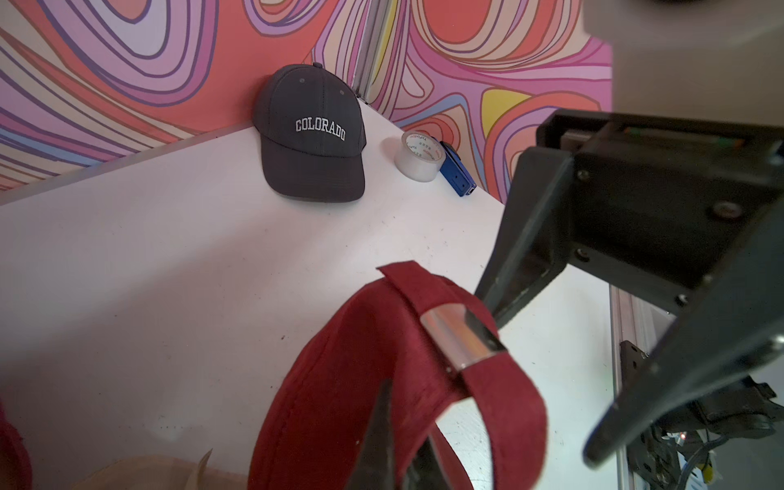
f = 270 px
The cap at [308, 125] left of the gripper? Write 1 for yes and 0 for no.
1
What's the approach-axis offset to the cap at [308, 125] from the fingertips? Answer in a sentence.
Moving straight along its axis, the tool tip reaches the level of the cap at [308, 125] after 390 mm.
How much should the hand move up or down, in its own frame, to line up with the cap at [308, 125]? Answer in a sentence.
Looking through the wrist camera, the vertical separation between the gripper's forward line and the cap at [308, 125] is 46 mm up.
